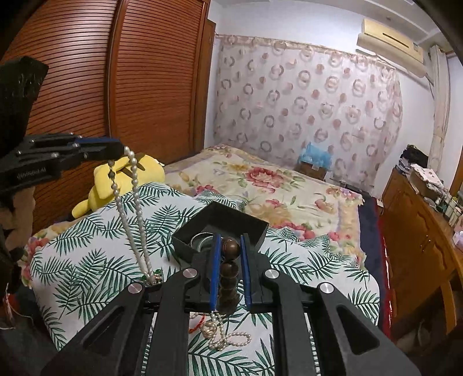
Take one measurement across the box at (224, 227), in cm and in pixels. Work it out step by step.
Real size ≈ 17.0 cm
Opposite edges: (172, 237), (263, 221)
Size in the image = sqrt((263 - 172)^2 + (237 - 221)^2) = 92 px
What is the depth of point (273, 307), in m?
0.07
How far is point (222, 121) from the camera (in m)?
2.23
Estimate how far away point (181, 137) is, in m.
1.30
